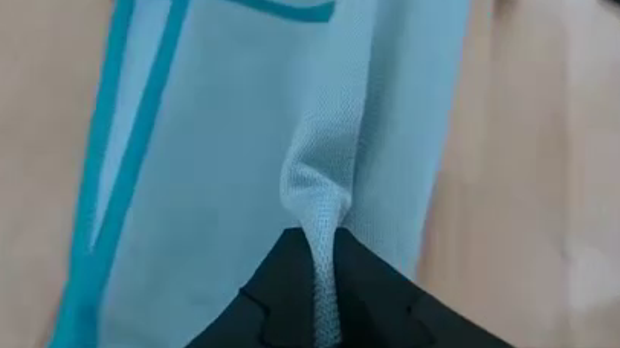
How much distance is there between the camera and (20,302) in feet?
0.460

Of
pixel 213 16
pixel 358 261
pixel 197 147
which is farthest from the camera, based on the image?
pixel 213 16

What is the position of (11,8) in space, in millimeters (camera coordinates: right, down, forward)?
(-111, -62, 174)

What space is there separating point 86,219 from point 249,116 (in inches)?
2.74

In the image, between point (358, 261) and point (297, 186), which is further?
point (297, 186)

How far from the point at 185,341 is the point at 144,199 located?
48 mm

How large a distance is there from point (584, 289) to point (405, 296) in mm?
167

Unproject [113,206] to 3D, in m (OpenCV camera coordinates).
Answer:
(-0.065, 0.011, 0.160)

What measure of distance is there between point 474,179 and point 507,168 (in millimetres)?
19

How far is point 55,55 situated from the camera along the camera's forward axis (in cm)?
17.2

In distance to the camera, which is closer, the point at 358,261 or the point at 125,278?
the point at 358,261

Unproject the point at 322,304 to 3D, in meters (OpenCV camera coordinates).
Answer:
(0.002, 0.023, 0.086)

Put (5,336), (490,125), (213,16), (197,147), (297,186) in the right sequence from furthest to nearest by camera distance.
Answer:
(490,125) → (213,16) → (197,147) → (5,336) → (297,186)

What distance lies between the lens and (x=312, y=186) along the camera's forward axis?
109mm

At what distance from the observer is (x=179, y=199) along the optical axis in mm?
168

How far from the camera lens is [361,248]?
95 millimetres

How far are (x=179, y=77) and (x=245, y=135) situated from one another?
0.111ft

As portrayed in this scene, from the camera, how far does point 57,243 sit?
0.150 meters

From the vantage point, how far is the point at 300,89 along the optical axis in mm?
200

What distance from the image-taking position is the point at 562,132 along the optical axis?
239mm

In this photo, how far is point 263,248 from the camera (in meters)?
0.171

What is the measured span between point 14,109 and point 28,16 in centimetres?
4.0

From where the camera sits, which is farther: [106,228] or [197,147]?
[197,147]
